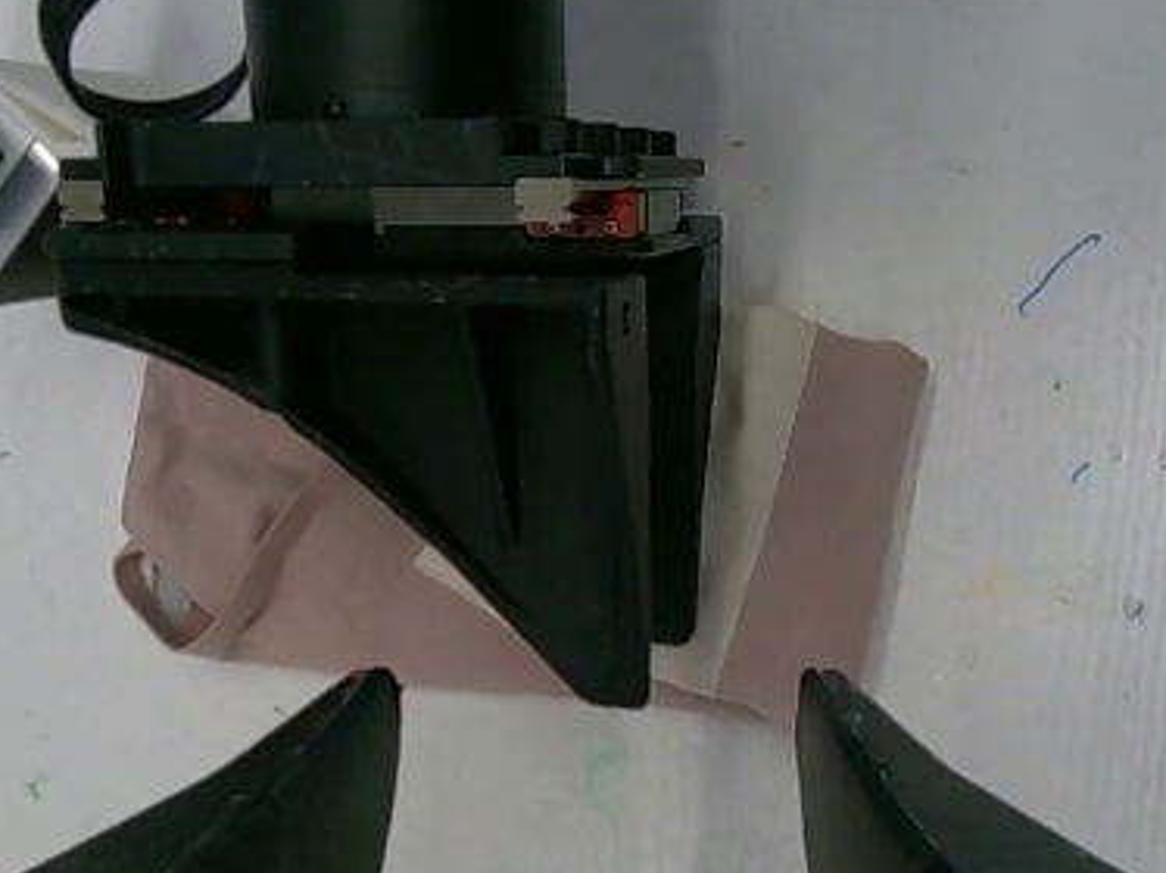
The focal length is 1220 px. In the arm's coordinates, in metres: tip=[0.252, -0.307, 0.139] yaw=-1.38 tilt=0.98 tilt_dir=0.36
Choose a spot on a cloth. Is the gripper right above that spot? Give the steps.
Cloth: pixel (263, 556)
Spot straight below the gripper: (762, 668)
Offset right in the picture ≈ -0.119 m
Offset up in the picture ≈ 0.026 m
Picture right, in the arm's axes = (cos(yaw), sin(yaw)) = (cos(-1.38), sin(-1.38)) = (0.190, -0.982)
Picture up, in the arm's axes = (-sin(yaw), cos(yaw)) = (0.982, 0.190)
Move = offset right * picture right + offset up * picture up = -0.119 * (0.190, -0.982) + 0.026 * (0.982, 0.190) = (0.003, 0.122) m
Goal = tip + move = (0.252, -0.307) + (0.003, 0.122) = (0.255, -0.185) m
Length of the move = sqrt(0.003^2 + 0.122^2) = 0.122 m
Lined up (within 0.02 m)? 0.122 >= 0.02, so no
